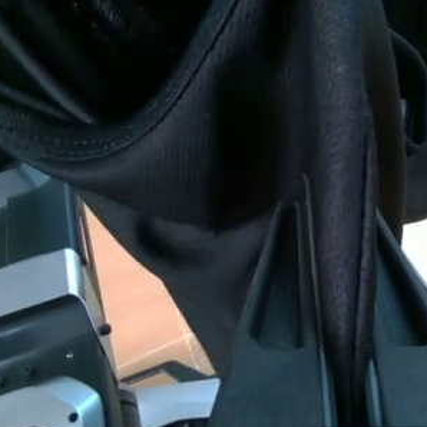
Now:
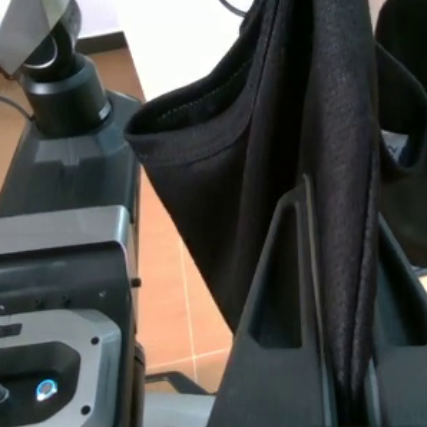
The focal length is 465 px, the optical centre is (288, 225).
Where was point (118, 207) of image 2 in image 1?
[63, 251]
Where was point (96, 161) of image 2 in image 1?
[27, 197]
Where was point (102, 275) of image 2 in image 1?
[64, 334]
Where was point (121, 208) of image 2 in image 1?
[67, 252]
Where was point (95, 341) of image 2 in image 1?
[73, 418]
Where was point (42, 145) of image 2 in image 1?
out of view
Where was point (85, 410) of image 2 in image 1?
out of view
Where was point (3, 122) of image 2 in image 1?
out of view
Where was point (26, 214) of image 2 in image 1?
out of view
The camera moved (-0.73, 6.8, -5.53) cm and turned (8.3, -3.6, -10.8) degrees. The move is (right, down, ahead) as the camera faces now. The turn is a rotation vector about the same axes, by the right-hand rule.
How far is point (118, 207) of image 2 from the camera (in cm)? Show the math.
Same point in image 1: (63, 251)
Lens distortion: small
Without the rotation = (63, 251) rotated by (-8.3, 3.6, 10.8) degrees = (88, 278)
Shift in y = 278 − 207 = 71 px
Pixels from centre = 278 − 225 = 53 px
Depth = (focal length × move down − pixels from centre × move ahead) ÷ shift = (465 × 6.8 − 53 × (-5.53)) ÷ 71 = (3162 − (-293.09)) ÷ 71 = 3455.09 ÷ 71 = 48.7 cm
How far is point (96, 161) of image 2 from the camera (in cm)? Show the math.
Same point in image 1: (27, 197)
Lens distortion: small
Without the rotation = (27, 197) rotated by (-8.3, 3.6, 10.8) degrees = (69, 220)
Shift in y = 220 − 161 = 59 px
Pixels from centre = 220 − 225 = -5 px
Depth = (focal length × move down − pixels from centre × move ahead) ÷ shift = (465 × 6.8 − (-5) × (-5.53)) ÷ 59 = (3162 − 27.65) ÷ 59 = 3134.35 ÷ 59 = 53.1 cm
